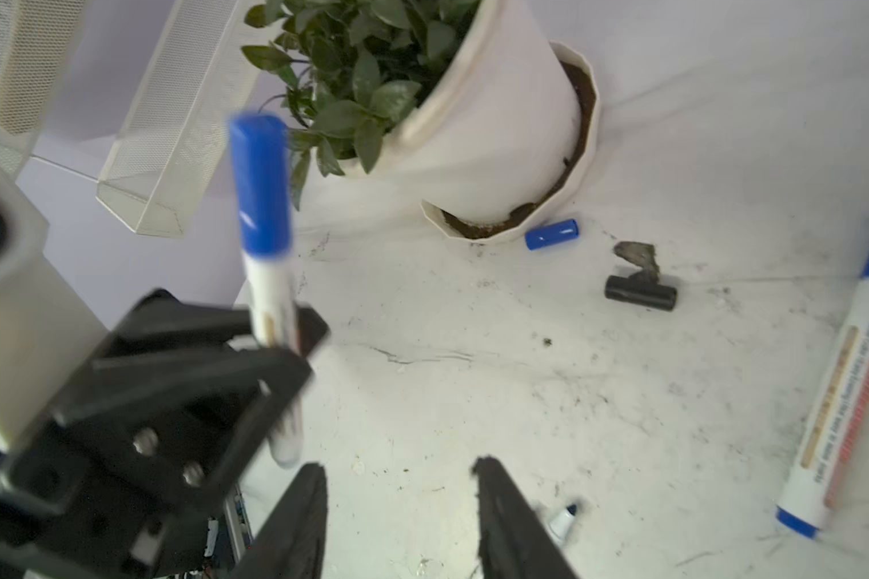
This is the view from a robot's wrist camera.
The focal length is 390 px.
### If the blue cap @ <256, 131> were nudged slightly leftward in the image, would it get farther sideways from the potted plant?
yes

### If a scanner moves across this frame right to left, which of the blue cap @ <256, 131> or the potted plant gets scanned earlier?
the potted plant

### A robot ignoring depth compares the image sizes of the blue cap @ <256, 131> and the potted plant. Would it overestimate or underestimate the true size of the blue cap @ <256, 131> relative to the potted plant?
overestimate

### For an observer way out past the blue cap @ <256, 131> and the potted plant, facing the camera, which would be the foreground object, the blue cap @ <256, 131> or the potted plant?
the potted plant

